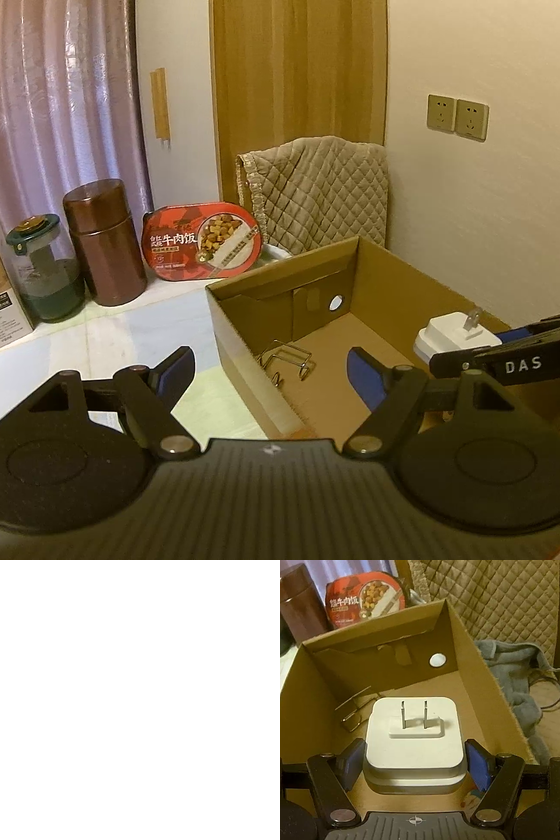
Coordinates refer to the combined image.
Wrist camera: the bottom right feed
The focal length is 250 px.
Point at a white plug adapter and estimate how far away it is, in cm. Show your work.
Location: (414, 740)
Edges: (366, 746), (463, 744)
Span in the image = sqrt((463 - 366)^2 + (746 - 744)^2) = 97 px
Actual span: about 4.9 cm
Depth = focal length * actual span / span in the image = 250 * 4.9 / 97 = 12.6 cm
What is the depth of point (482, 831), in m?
0.051
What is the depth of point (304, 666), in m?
0.314
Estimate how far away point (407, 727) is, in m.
0.129
